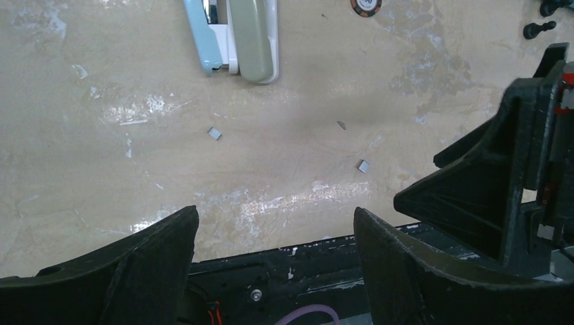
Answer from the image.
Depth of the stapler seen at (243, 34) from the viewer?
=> ~27.1 centimeters.
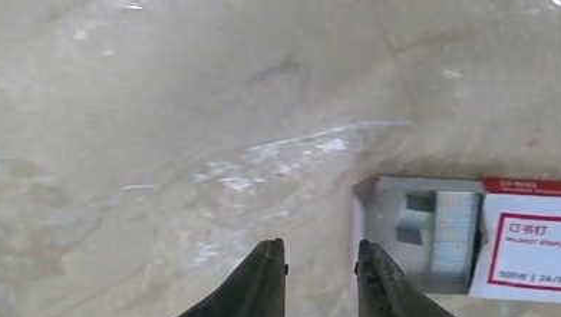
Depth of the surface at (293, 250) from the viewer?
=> ~20.6 centimeters.
